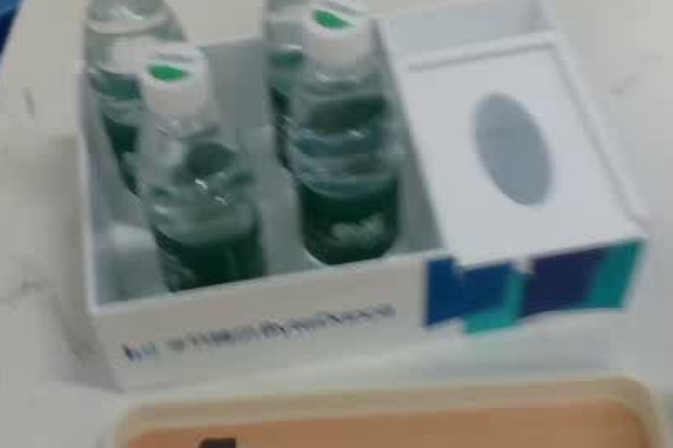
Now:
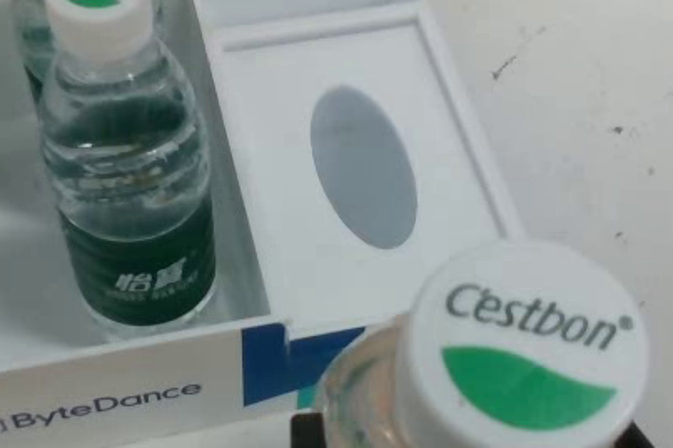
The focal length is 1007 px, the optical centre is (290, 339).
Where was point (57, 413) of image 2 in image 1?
[293, 326]
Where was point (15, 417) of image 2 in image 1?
[265, 327]
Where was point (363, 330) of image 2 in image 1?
[512, 262]
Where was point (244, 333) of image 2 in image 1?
[426, 263]
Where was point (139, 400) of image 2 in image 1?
[350, 318]
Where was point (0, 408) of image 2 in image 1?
[255, 319]
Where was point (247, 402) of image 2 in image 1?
[427, 323]
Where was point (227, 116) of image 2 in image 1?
[410, 116]
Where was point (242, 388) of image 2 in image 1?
[424, 311]
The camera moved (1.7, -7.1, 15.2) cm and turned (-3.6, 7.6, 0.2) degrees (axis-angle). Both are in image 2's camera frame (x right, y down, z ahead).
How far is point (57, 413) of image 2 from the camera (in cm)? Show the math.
Same point in image 1: (293, 326)
Lens distortion: small
With the camera's turn undone = (293, 326) rotated by (3.6, -7.6, -0.2) degrees = (158, 262)
Disparity in y = 262 - 413 = -151 px
Pixels from centre = 262 - 339 = -77 px
Depth = (focal length × move down - pixels from centre × move ahead) / disparity = (1007 × (-7.1) - (-77) × 15.2) / (-151) = (-7149.7 - (-1170.4)) / (-151) = -5979.3 / (-151) = 39.6 cm
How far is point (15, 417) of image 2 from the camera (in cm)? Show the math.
Same point in image 1: (265, 327)
Lens distortion: small
With the camera's turn undone = (265, 327) rotated by (3.6, -7.6, -0.2) degrees = (130, 263)
Disparity in y = 263 - 417 = -154 px
Pixels from centre = 263 - 339 = -76 px
Depth = (focal length × move down - pixels from centre × move ahead) / disparity = (1007 × (-7.1) - (-76) × 15.2) / (-154) = (-7149.7 - (-1155.2)) / (-154) = -5994.5 / (-154) = 38.9 cm
